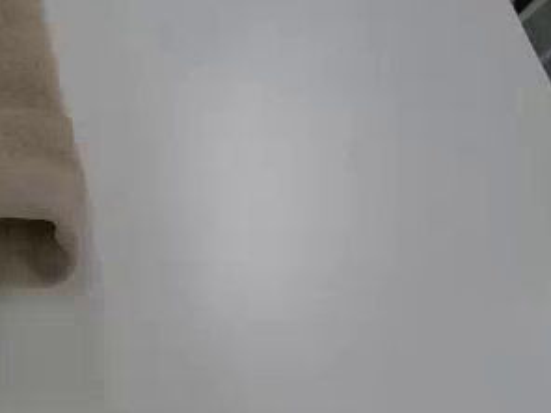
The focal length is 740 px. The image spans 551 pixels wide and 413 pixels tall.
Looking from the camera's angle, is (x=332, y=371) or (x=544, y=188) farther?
(x=544, y=188)

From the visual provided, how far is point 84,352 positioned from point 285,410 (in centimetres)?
8.5

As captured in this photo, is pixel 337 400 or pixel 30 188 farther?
pixel 337 400

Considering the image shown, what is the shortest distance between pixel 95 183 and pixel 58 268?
0.263 ft

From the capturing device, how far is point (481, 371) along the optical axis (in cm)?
36.5

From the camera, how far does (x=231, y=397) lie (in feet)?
0.918

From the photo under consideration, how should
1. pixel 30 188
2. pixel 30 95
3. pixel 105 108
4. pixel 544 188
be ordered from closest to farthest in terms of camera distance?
pixel 30 188 < pixel 30 95 < pixel 105 108 < pixel 544 188

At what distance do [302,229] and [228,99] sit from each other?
0.079m

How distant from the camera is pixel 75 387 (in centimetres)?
24.7

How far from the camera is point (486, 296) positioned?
40.1 centimetres

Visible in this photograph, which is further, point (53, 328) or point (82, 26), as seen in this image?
point (82, 26)

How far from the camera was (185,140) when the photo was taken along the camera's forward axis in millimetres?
348

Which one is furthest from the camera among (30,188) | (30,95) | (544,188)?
(544,188)

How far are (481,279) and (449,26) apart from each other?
218 millimetres

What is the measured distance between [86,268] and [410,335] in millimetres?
160

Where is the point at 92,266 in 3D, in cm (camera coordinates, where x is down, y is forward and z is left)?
(2.4, 28.0, 7.1)

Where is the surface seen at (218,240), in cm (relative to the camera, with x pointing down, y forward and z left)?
(1.5, 32.3, 2.5)

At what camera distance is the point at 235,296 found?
0.310 meters

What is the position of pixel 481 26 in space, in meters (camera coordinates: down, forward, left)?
(-0.130, 0.574, -0.148)

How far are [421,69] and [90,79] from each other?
24.0cm

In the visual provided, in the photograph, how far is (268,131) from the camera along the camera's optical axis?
0.383 m

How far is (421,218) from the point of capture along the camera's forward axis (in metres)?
0.409

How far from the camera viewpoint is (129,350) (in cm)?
26.7
